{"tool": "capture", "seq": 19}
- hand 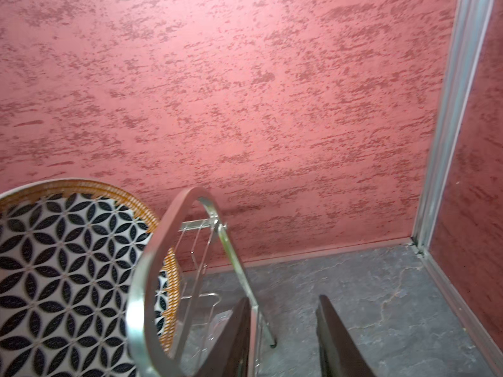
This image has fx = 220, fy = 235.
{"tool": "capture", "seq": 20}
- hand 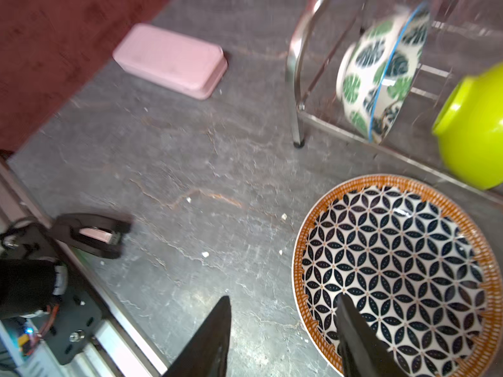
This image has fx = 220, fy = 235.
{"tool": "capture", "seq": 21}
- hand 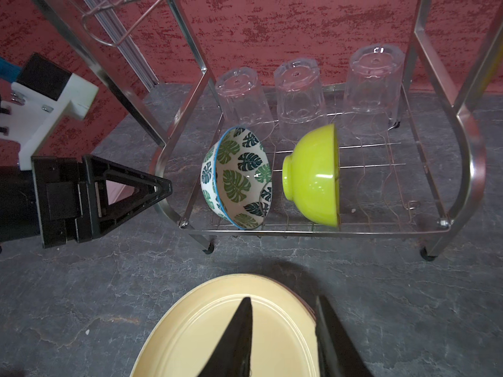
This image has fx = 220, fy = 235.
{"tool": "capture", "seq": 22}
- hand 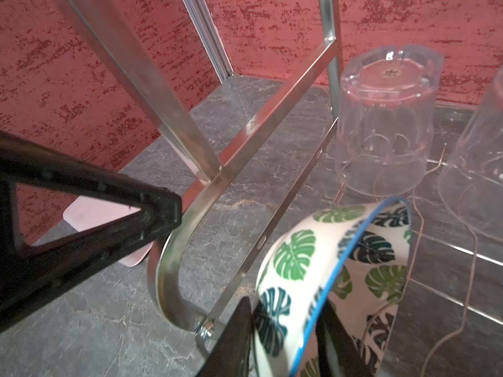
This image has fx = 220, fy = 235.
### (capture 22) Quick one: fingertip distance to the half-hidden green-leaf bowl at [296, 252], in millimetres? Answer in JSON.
{"value_mm": 30}

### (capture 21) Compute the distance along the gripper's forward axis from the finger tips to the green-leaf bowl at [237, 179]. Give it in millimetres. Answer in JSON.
{"value_mm": 215}

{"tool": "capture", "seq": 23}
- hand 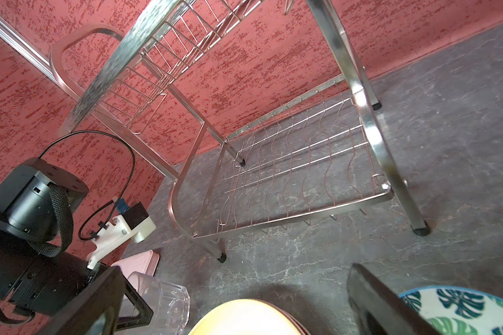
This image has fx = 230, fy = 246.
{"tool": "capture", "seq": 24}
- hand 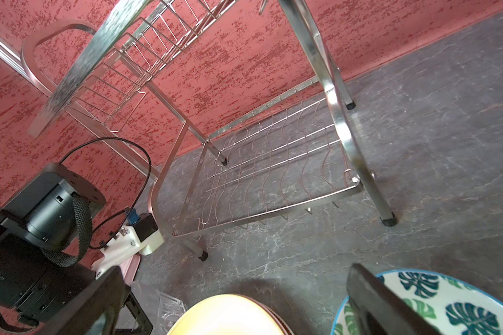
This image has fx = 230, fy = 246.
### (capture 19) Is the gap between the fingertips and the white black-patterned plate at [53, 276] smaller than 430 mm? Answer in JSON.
{"value": true}

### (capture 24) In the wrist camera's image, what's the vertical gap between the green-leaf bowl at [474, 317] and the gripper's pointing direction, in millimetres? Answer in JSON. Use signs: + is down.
{"down_mm": 78}

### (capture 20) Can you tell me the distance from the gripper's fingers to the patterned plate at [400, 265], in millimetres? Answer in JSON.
{"value_mm": 208}

